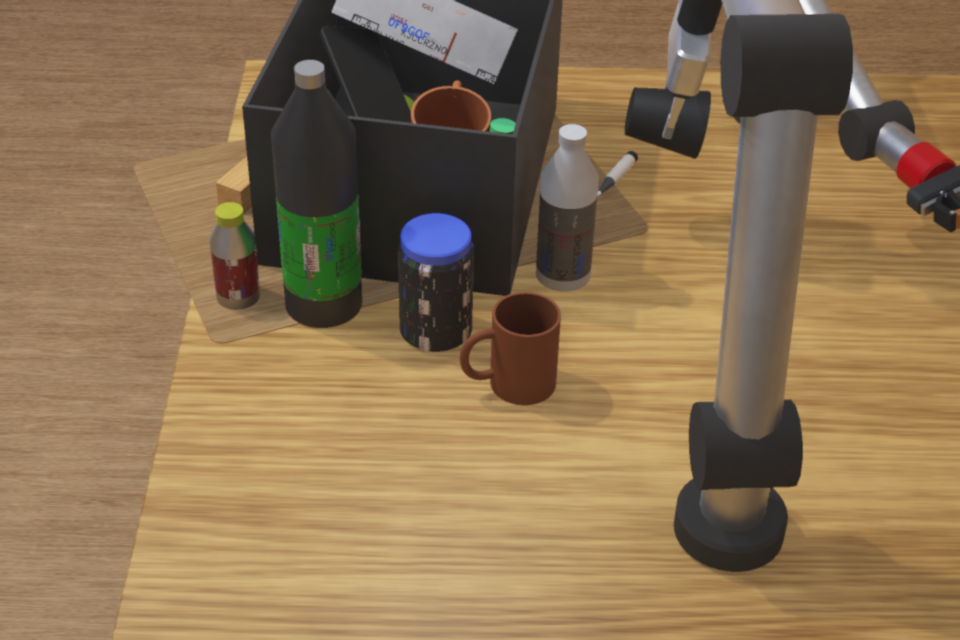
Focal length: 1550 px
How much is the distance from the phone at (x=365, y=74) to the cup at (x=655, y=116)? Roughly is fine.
0.3m
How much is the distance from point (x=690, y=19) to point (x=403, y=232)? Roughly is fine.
0.4m
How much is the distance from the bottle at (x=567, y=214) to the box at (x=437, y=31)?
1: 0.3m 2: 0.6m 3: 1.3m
1
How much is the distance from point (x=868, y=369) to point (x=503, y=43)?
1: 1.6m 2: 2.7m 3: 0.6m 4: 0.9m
3
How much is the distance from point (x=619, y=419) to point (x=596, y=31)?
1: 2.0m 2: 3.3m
1
